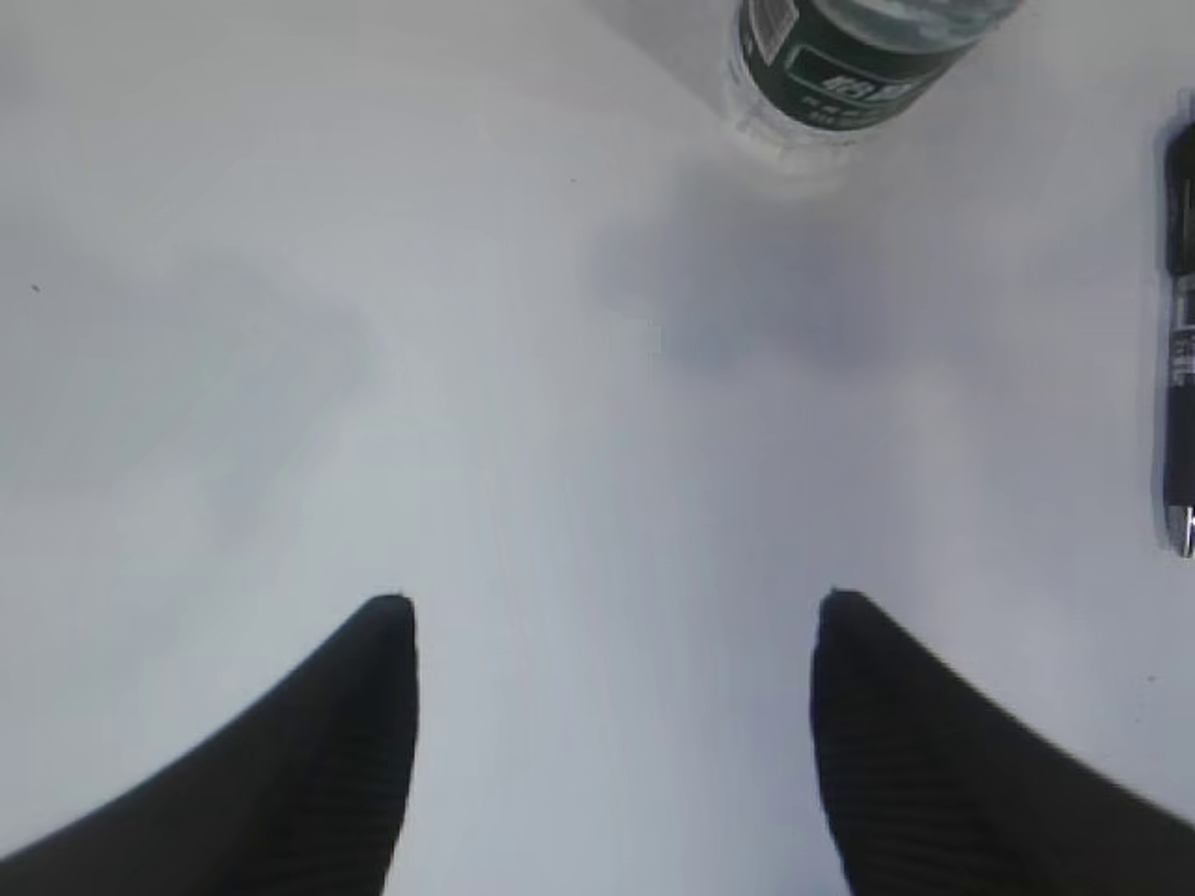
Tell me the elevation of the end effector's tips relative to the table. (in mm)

I'd estimate 153 mm.

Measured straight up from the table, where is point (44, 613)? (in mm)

It's 0 mm up.

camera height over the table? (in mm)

The camera is at 273 mm.

